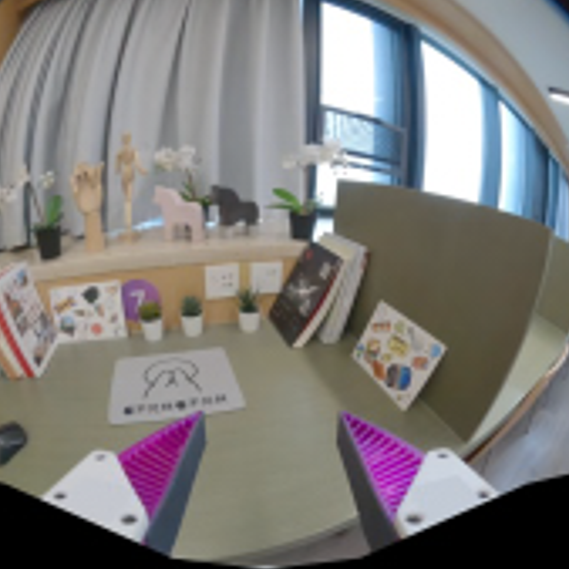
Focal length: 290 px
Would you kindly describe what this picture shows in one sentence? A two-fingered gripper with magenta ridged pads reaches over a green desk decorated with plants, books, sticker sheets and figurines, with grey curtains and windows behind it.
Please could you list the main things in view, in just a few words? Gripper, desk, books, potted plants, orchids, horse figures, wooden hand, mannequin, sticker sheets, mat, curtains, windows.
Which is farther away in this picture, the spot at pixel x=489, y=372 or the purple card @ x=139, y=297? The purple card @ x=139, y=297.
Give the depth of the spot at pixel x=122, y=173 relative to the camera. 695 millimeters.
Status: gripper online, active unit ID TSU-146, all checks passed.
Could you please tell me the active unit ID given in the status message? The active unit ID is TSU-146.
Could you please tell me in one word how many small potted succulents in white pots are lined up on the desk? Three
